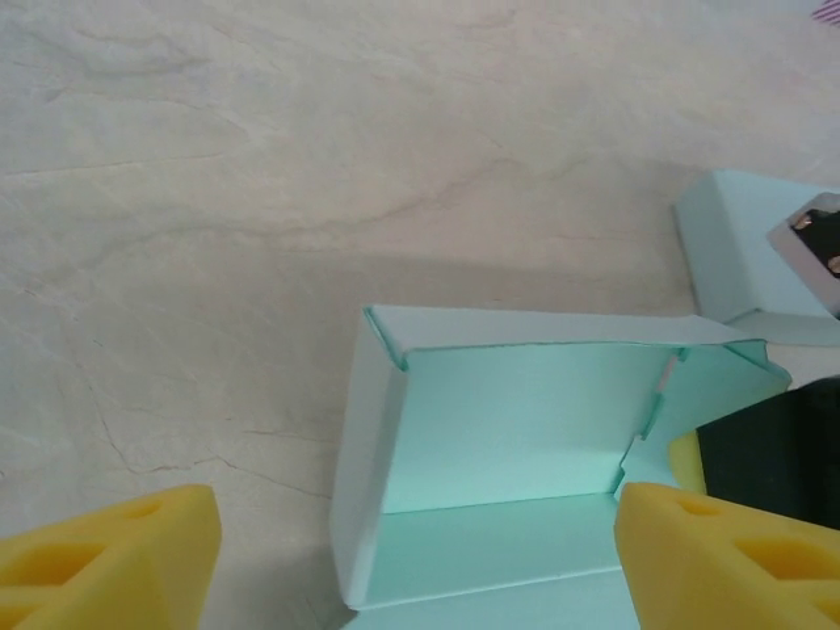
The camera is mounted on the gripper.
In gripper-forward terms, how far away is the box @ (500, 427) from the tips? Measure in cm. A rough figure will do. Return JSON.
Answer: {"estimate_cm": 10}
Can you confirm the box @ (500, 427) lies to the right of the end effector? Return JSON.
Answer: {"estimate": true}
